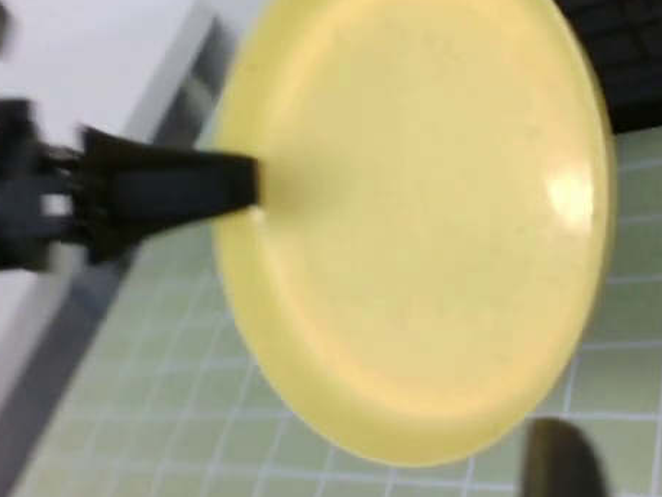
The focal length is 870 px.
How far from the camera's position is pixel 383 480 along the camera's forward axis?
434mm

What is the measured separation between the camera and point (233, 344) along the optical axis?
1.766 ft

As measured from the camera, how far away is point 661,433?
0.373 m

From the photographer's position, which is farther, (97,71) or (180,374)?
(97,71)

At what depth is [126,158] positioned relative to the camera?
33.5 centimetres

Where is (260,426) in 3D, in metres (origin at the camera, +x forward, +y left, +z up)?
(0.493, 0.040, -0.101)

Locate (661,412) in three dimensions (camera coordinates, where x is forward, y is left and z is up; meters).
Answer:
(0.377, -0.142, -0.070)

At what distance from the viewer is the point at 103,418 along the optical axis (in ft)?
1.862

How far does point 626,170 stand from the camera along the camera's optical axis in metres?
0.453

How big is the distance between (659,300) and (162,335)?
317 millimetres

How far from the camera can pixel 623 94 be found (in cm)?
46.9

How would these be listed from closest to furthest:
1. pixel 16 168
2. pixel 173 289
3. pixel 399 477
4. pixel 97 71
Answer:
1. pixel 16 168
2. pixel 399 477
3. pixel 173 289
4. pixel 97 71

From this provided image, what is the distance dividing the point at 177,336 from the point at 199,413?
0.067m

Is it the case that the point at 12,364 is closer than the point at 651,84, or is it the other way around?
the point at 651,84

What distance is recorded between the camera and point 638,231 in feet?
1.412

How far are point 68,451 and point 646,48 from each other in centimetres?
42.8

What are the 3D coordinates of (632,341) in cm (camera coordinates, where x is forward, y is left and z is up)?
(40.2, -13.8, -4.3)

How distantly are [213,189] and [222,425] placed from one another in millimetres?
201

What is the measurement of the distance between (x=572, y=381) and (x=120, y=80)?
0.621 metres

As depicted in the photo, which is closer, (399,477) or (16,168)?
(16,168)

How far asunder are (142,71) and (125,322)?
34.7 cm

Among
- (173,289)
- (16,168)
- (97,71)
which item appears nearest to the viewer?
(16,168)

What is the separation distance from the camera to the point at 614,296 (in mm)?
419
